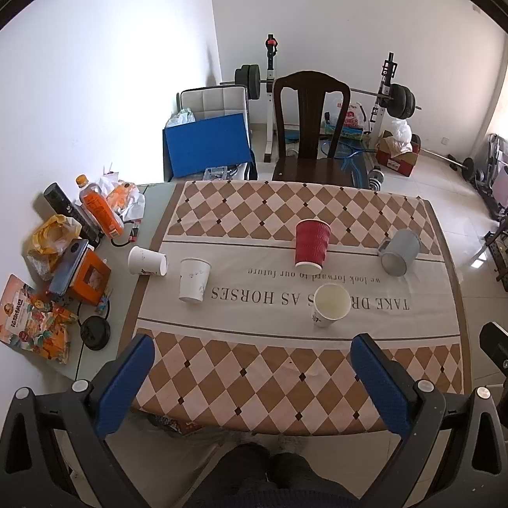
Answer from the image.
### If each half of the frame held a separate inventory, which half's inventory, right or left, would be missing the yellow bag @ x=50, y=235?
right

### Left or right: which direction should I push the orange box @ x=91, y=281 to close its gap with the photo's centre line?
right

### Suppose a robot must pull the orange box @ x=91, y=281, not push it, so it lines up with the image centre. Which side of the orange box @ x=91, y=281 should the gripper hold, right or left?
right

### If only the left half of the picture were kept, would the orange bottle @ x=99, y=209 be cropped out?
no

